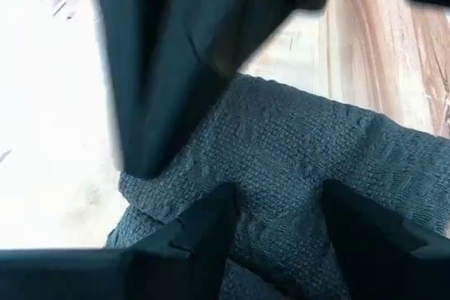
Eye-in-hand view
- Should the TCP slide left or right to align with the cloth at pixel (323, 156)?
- Right.
